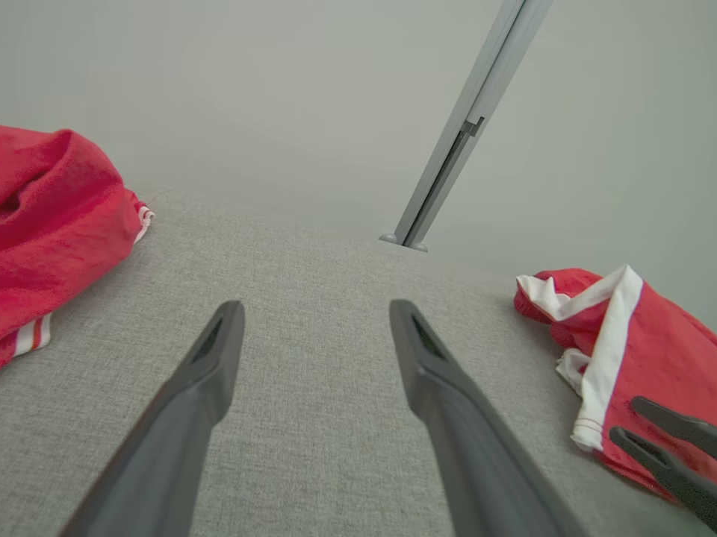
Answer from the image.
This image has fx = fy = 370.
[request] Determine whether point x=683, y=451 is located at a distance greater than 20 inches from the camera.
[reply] no
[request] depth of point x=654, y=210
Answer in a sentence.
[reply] It's about 31.4 inches away.
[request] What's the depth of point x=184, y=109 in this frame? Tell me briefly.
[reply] 24.1 inches, roughly.
